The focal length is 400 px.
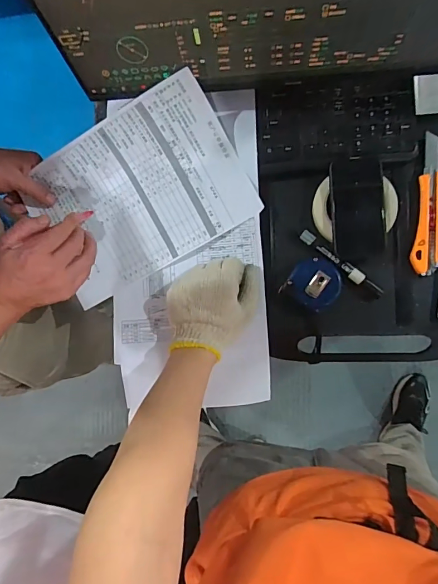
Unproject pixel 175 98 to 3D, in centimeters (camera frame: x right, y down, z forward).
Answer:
(-5.5, -24.7, 50.6)

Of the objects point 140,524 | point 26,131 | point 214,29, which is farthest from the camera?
point 26,131

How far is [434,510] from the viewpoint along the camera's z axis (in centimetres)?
50.5

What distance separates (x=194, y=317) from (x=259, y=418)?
3.275 feet

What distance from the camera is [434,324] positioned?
0.528 m

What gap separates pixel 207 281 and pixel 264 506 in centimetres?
29.8

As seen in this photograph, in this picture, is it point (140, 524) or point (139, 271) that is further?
point (139, 271)

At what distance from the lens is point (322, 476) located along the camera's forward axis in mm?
542

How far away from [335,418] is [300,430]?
0.127 m

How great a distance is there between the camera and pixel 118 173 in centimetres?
55.5

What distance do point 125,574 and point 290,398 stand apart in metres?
1.195

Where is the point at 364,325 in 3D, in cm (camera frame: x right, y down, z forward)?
(19.4, 4.4, 52.7)

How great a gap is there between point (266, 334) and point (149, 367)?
6.75 inches

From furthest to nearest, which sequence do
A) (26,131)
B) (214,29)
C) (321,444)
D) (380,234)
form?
(26,131) → (321,444) → (380,234) → (214,29)

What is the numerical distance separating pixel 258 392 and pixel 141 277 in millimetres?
233

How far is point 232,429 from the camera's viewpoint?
141.3 centimetres

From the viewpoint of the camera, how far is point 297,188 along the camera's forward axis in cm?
54.6

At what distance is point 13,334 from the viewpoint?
0.592m

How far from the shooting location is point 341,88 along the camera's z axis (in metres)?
0.522

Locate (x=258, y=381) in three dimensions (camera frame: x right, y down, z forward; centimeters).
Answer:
(5.5, 12.4, 55.1)

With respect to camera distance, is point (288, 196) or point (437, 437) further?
point (437, 437)

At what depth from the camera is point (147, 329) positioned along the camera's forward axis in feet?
1.858

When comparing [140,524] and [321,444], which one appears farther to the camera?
[321,444]
